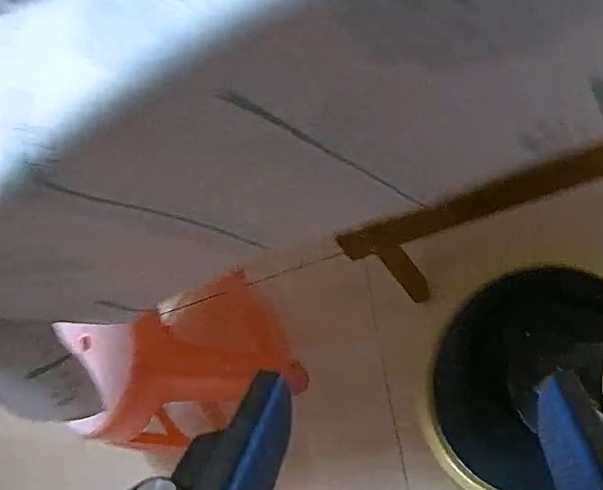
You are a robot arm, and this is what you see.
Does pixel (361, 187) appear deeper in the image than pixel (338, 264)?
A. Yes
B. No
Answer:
B
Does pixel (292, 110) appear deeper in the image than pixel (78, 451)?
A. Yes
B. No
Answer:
B
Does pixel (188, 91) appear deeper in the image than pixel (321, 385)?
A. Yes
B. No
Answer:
B
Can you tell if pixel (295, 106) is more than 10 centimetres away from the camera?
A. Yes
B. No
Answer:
A
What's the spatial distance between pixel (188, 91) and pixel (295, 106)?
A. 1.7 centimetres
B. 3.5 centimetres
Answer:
B
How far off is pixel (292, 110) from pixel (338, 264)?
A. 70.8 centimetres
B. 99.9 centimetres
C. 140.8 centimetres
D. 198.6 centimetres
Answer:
A
